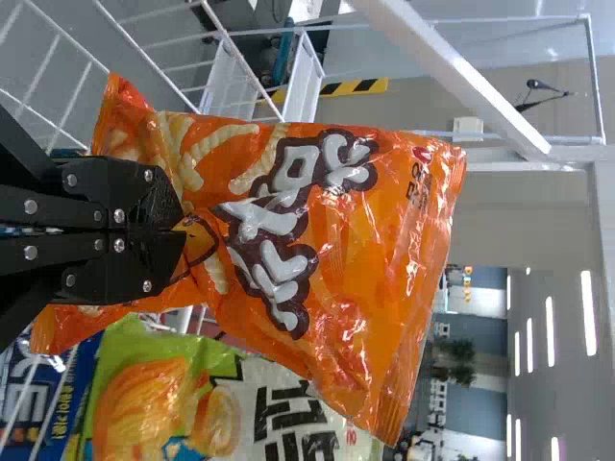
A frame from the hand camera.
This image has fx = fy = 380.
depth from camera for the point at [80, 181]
roughly 12.1 cm
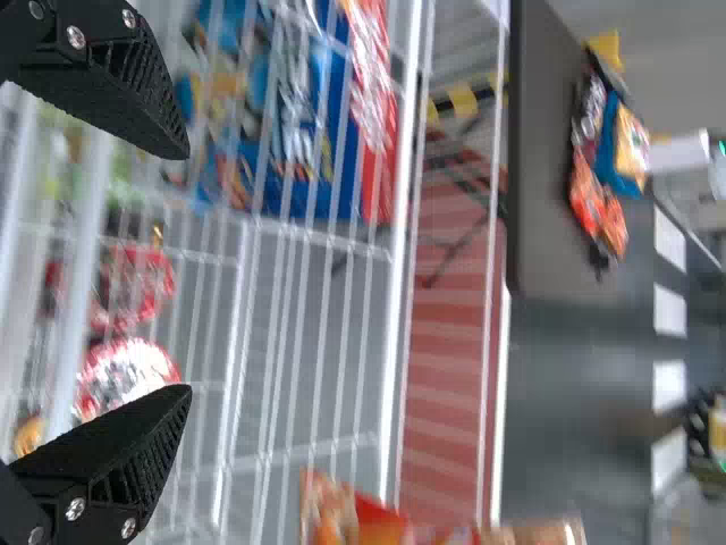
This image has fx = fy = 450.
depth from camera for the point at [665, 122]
roughly 174.5 cm
